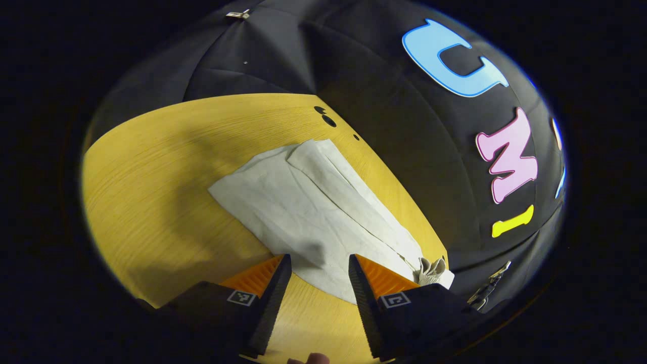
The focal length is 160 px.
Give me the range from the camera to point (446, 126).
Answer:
33.8 centimeters
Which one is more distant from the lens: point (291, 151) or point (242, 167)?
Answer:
point (291, 151)
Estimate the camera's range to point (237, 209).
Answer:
13.8 centimeters
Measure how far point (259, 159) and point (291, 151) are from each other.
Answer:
5.8 centimeters
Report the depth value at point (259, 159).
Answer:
18.9 centimeters
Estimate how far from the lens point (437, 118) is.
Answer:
33.8 centimeters
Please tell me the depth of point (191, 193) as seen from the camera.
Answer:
11.3 centimeters
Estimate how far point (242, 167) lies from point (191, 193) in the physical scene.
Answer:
7.0 centimeters
